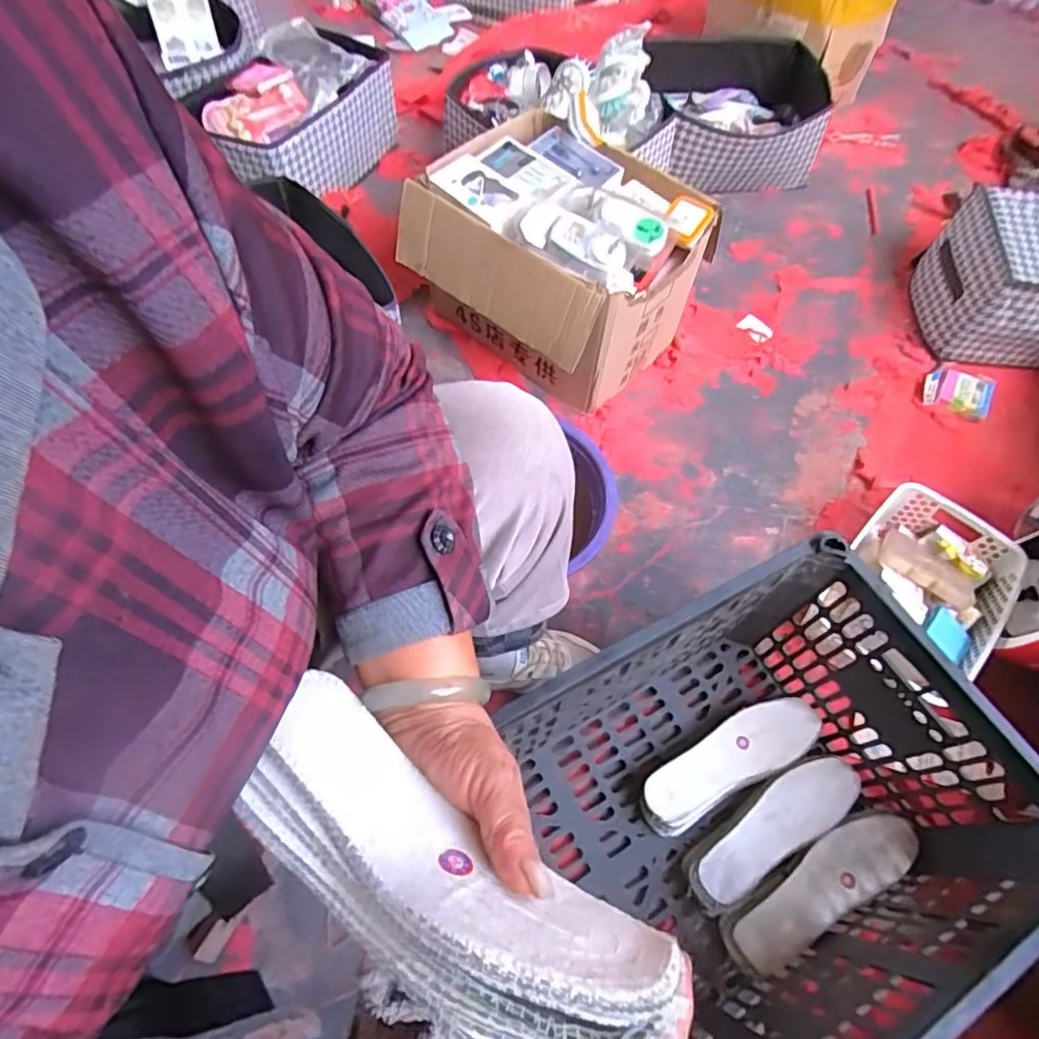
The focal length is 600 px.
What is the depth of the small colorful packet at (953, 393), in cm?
107.8
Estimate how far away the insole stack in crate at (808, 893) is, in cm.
65.1
